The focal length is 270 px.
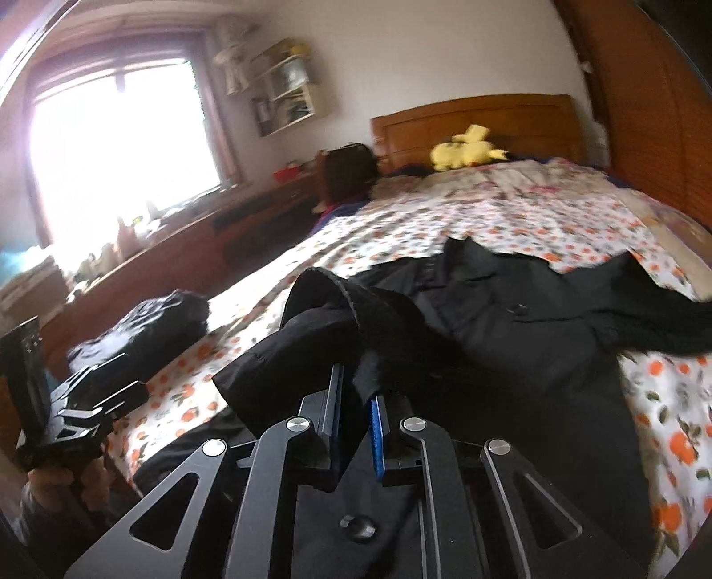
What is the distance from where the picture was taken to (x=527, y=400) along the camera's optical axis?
20.8cm

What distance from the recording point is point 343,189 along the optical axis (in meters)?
1.440

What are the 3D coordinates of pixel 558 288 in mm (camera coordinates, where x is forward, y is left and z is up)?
(312, -287, 21)

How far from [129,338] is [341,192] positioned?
127.9 cm

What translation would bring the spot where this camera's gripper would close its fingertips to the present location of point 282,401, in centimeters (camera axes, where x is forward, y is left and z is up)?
(0.6, 4.0, -1.5)

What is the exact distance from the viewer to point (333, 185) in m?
1.346

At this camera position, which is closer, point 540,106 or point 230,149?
point 540,106

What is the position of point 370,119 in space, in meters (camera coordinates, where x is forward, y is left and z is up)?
(1.711, -0.104, 1.374)

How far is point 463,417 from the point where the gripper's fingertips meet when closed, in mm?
151

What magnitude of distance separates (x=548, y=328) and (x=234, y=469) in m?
0.351

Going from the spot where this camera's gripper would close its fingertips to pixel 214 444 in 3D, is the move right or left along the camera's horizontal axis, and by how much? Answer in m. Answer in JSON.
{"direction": "left", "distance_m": 0.042}

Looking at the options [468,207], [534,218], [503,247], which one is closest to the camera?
[503,247]

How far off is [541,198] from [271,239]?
1426 mm

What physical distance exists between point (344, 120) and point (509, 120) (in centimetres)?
125.1

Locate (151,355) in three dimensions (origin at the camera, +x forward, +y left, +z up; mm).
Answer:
(432, 415, -106)

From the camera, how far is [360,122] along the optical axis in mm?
1785

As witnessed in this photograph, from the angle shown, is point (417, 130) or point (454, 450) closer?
point (454, 450)

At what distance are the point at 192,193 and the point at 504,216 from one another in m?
1.927

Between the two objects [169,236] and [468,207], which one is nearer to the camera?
[468,207]

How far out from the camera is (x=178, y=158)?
4.743 feet

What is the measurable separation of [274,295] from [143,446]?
44.5cm

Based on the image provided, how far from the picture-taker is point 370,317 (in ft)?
0.456

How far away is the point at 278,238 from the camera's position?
1609 mm

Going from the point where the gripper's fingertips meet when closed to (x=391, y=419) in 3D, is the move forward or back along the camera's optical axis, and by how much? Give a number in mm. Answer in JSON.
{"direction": "back", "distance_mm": 46}

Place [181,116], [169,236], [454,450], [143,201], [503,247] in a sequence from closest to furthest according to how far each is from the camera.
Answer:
[454,450]
[503,247]
[169,236]
[143,201]
[181,116]

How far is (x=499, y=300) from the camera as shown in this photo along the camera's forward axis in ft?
1.211

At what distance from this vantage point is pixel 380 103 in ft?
5.362
